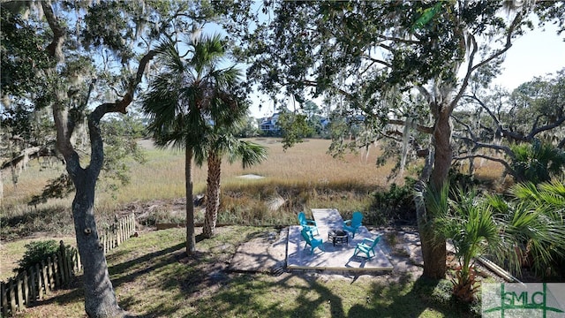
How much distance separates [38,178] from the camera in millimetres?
17078

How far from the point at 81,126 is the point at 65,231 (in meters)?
5.71

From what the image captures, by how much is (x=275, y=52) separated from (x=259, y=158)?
3263 millimetres

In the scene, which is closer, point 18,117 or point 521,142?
point 18,117

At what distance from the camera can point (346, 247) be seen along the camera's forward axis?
782 centimetres

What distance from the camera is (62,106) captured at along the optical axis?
4723mm

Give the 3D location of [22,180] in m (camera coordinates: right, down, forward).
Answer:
(-15.39, 1.28, 16.70)

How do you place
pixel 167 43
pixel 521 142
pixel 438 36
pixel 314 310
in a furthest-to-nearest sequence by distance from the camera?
pixel 521 142 > pixel 167 43 > pixel 314 310 > pixel 438 36

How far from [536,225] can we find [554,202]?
0.91 m

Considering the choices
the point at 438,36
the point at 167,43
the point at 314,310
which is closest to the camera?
the point at 438,36

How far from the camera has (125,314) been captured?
4941mm

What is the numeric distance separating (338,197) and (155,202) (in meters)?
8.62

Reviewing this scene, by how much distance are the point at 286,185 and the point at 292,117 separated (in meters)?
8.60

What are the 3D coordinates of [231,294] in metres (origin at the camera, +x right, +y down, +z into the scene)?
(-1.02, 2.73, 5.68)

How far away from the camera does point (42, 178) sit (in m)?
16.9

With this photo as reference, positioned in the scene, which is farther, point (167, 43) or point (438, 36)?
point (167, 43)

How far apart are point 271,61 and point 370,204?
8674 millimetres

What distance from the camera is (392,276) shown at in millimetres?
6465

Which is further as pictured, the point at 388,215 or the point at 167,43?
the point at 388,215

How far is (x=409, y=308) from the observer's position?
520 centimetres

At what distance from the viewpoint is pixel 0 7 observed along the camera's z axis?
3.93 meters

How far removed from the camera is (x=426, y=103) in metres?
7.10

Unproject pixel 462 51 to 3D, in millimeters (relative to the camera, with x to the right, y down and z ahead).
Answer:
(3082, -1840, 4840)
